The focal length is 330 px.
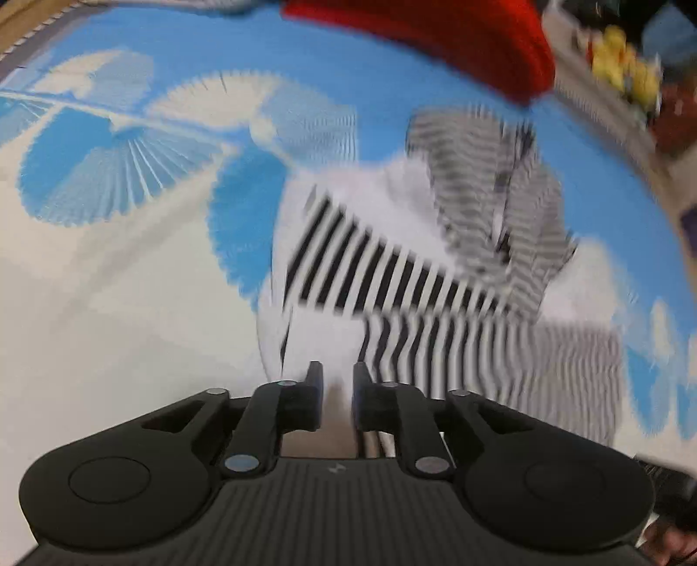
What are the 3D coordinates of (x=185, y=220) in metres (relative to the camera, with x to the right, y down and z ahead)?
(-0.137, -0.062, 0.258)

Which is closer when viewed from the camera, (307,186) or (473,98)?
(307,186)

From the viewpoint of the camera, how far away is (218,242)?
0.852 ft

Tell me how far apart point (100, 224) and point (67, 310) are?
86 mm

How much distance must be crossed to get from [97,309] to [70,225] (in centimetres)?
9.8

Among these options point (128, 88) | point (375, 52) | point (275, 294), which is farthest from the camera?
point (375, 52)

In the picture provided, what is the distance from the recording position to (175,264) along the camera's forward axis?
243 mm

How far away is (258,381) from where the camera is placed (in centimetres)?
22.9

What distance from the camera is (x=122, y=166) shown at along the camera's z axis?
0.852ft

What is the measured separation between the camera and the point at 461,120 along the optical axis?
1.179ft

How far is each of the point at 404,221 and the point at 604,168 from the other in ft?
2.412

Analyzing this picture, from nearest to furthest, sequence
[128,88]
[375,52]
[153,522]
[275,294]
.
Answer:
[153,522] → [275,294] → [128,88] → [375,52]

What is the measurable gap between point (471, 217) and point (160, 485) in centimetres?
35.1

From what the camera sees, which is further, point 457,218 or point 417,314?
point 457,218

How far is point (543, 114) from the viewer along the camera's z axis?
57.7 cm

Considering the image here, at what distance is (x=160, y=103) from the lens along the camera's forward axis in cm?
30.1

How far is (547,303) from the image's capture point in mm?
325

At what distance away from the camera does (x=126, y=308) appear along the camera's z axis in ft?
0.718

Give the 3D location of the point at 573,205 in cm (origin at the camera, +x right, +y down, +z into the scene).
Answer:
(41.4, -15.2, 45.1)

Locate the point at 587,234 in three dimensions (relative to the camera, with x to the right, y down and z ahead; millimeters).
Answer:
(428, -97, 433)

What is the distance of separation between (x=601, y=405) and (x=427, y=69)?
0.624m

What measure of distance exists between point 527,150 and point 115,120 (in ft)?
1.804

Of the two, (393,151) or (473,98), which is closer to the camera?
(393,151)
